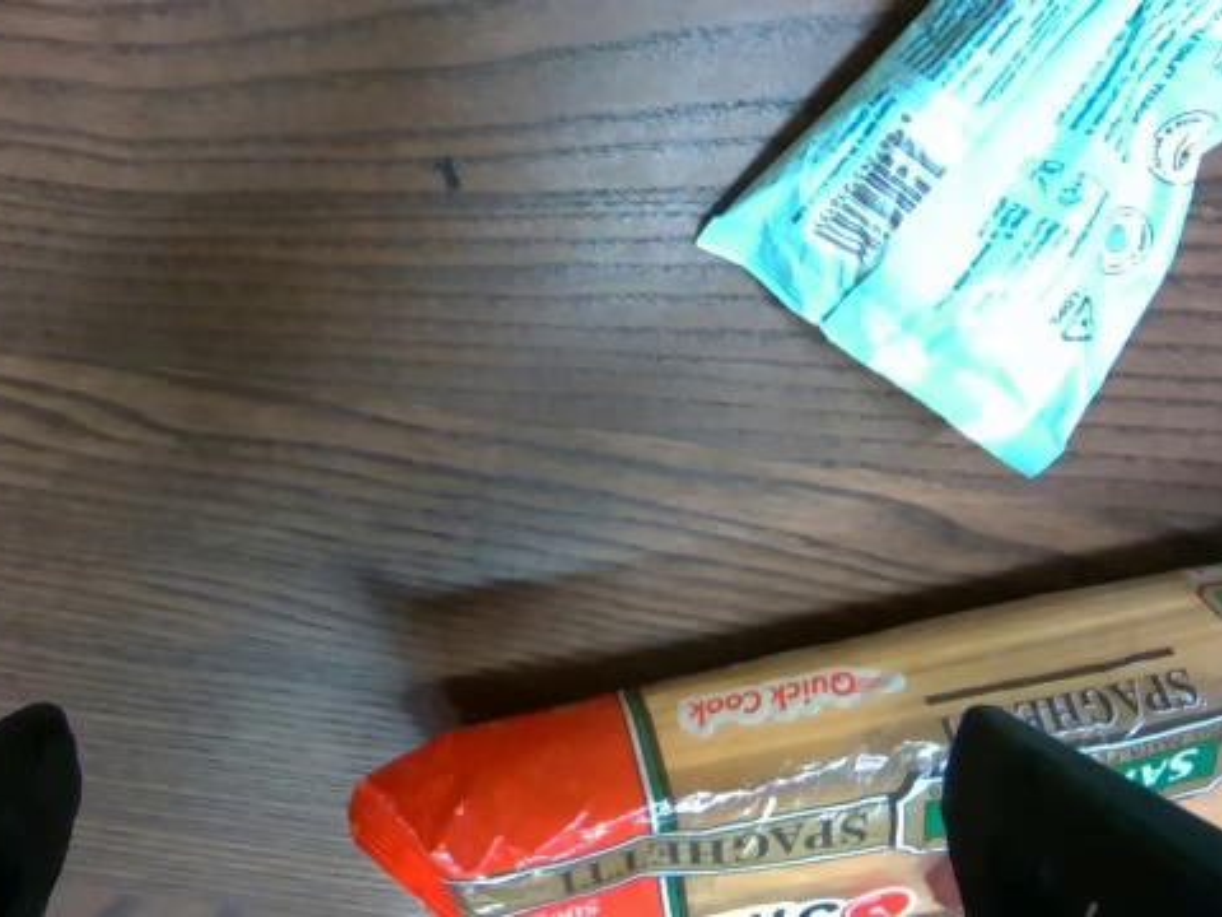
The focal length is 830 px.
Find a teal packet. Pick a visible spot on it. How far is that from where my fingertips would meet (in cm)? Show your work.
Where the fingertips would meet: pixel (490, 753), depth: about 9.5 cm
Teal packet: pixel (961, 225), depth: about 16.0 cm
Ahead = object depth - fingertip depth = 16.0 - 9.5 = 6.5 cm
Right of the fingertips: about 9.1 cm
Down from the fingertips: about -8.0 cm
Total distance = sqrt(ahead^2 + right^2 + down^2) = sqrt(6.5^2 + 9.1^2 + (-8.0)^2) = 13.7 cm
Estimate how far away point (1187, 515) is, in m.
0.204
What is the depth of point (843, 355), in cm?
19.3
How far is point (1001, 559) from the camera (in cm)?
20.9
